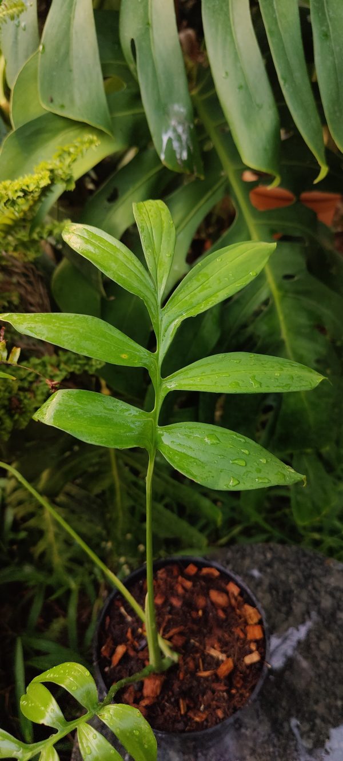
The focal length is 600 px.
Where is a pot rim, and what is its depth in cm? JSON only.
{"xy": [248, 599], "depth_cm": 49.2}
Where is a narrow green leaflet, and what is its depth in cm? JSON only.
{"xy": [243, 374], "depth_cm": 32.1}
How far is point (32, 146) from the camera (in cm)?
50.3
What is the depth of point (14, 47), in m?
0.529
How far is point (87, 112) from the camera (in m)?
0.478
